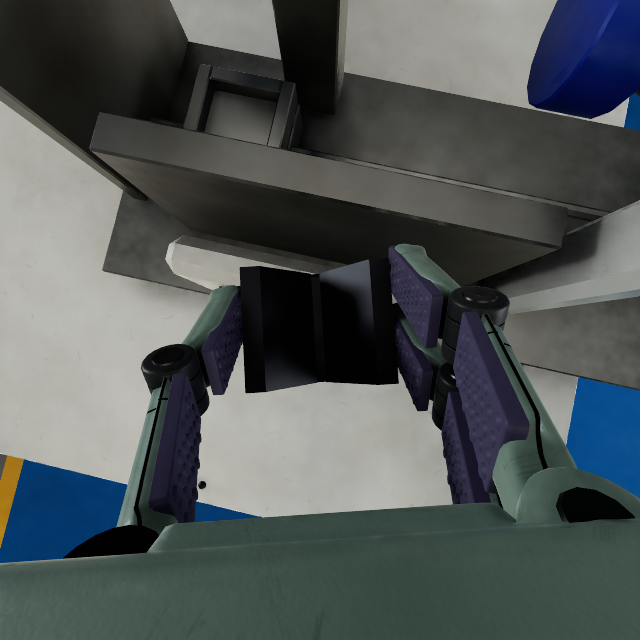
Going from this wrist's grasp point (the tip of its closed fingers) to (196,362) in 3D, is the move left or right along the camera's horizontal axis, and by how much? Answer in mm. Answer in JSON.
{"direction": "left", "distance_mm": 35}

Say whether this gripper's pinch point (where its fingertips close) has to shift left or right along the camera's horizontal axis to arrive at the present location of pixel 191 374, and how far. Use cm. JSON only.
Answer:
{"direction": "left", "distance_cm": 3.5}

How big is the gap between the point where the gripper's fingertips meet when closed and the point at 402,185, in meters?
0.11

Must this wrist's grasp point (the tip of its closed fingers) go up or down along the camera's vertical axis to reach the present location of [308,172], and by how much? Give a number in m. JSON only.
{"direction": "up", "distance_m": 0.085}

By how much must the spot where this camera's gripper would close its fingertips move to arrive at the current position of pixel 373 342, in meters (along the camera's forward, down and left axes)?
(0.002, 0.009, -0.022)

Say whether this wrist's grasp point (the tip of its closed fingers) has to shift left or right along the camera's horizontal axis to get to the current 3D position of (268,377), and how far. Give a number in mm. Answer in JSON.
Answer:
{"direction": "left", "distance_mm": 20}

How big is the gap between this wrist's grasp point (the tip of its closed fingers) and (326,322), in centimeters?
2.2

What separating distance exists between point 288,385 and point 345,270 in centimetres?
5.4

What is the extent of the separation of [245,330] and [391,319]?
58 mm

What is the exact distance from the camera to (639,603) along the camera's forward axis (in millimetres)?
29

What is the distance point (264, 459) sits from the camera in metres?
0.38

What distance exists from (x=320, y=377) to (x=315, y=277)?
4.6 cm

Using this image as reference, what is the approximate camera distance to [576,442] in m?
1.28

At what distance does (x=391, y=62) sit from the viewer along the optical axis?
405 millimetres

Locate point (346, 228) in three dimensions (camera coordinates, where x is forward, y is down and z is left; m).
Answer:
(0.233, -0.064, -0.018)

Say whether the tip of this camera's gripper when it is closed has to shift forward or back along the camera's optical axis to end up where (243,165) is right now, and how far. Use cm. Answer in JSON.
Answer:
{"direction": "forward", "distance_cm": 6.4}

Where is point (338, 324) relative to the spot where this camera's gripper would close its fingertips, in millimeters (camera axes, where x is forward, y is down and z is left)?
(16, 3, -9)

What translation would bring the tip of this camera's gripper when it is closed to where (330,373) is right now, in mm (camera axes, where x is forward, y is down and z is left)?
(19, 25, -5)

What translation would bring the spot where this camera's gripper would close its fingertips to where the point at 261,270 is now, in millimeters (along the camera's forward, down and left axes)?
(4, -19, 23)

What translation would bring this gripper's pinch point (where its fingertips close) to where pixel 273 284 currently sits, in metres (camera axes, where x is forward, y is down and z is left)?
(0.008, -0.014, 0.019)
